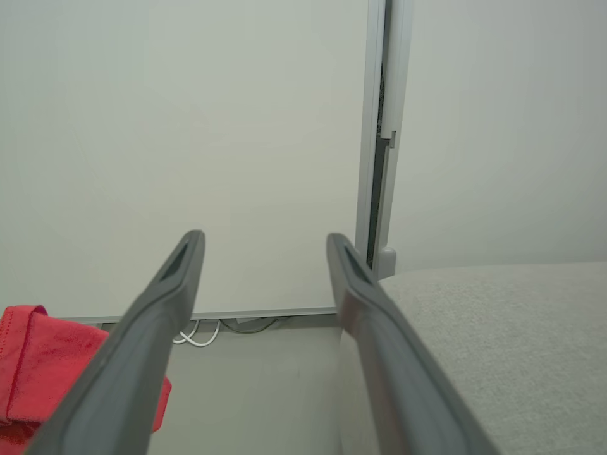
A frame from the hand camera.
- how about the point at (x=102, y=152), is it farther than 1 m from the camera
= no
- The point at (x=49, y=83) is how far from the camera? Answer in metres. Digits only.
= 0.53
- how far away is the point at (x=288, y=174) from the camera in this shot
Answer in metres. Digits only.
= 0.65
